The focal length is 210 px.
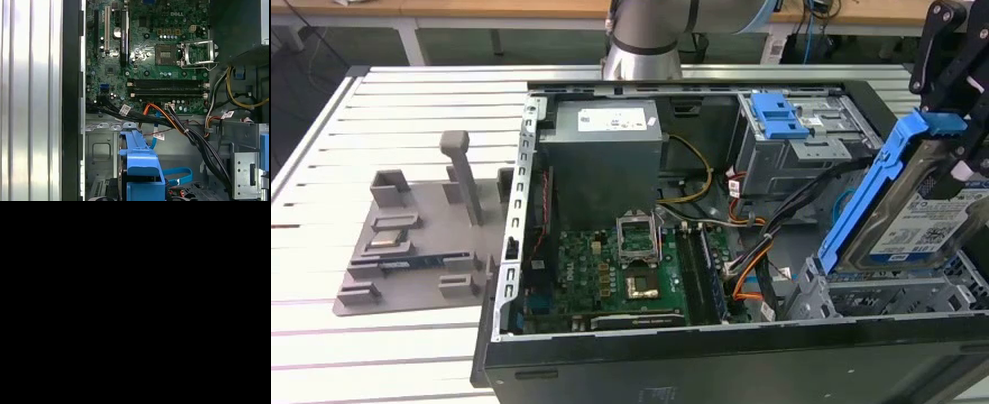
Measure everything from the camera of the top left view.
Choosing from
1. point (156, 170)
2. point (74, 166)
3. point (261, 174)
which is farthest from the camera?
point (261, 174)

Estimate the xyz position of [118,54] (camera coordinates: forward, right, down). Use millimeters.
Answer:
(407, -31, -90)

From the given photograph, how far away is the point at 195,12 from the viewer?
427 mm

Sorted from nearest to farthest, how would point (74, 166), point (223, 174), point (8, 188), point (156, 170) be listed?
point (156, 170)
point (74, 166)
point (223, 174)
point (8, 188)

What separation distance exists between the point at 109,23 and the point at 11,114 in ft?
0.875

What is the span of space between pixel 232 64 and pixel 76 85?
29.7cm

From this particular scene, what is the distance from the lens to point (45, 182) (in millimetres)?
394

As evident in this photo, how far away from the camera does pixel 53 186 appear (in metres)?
0.395

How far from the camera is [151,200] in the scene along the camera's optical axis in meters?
0.112

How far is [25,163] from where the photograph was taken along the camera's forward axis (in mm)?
394

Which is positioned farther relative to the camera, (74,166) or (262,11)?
(262,11)

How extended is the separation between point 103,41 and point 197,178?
33.7 centimetres

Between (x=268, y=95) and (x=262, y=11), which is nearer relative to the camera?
(x=262, y=11)

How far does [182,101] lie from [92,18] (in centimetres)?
23.9

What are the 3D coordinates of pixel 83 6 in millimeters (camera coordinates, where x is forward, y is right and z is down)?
(255, -63, -117)

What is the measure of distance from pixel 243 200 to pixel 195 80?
0.220 metres

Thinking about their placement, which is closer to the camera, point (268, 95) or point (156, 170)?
point (156, 170)

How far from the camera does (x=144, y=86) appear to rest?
402 millimetres

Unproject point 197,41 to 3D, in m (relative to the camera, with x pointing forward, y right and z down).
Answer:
(0.406, 0.120, -0.114)

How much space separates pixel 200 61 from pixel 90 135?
0.874ft

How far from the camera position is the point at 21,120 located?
0.400 metres

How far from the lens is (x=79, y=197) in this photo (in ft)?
0.785

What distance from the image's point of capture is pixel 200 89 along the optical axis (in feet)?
1.347
